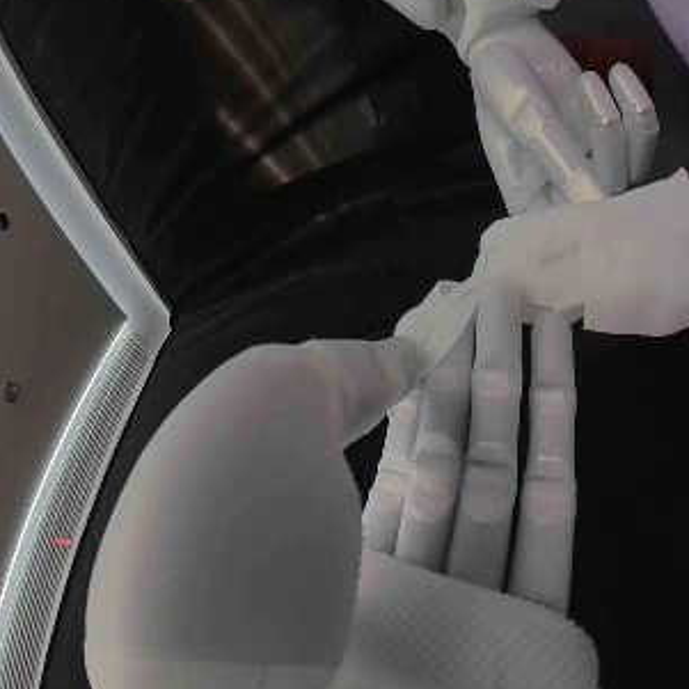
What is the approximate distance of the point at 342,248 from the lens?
1168 mm

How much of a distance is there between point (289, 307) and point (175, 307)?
2.851 ft

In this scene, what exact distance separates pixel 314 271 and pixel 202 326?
0.59 m

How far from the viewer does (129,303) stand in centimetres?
130.2

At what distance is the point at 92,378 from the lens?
3.474 ft

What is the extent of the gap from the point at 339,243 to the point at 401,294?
0.42 metres

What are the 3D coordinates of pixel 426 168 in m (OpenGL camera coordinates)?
(0.310, 0.540, -1.111)

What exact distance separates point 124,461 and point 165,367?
1.320ft

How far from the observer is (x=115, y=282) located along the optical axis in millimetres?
1240

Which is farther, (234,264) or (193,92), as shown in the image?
(234,264)

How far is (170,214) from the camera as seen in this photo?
1273mm

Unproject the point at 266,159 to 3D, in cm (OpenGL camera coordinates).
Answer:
(-30.4, 60.7, -117.5)

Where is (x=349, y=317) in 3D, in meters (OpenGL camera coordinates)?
(0.013, 0.065, -0.910)

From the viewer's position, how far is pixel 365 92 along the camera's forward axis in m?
1.04

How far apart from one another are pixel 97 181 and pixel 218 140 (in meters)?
0.65

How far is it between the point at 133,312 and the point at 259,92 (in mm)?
988

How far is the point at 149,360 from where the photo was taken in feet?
4.48

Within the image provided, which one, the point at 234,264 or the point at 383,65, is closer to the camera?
the point at 383,65

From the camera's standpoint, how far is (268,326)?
1.07 m

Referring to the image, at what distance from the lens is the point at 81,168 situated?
1087 mm

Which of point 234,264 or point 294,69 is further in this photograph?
point 234,264
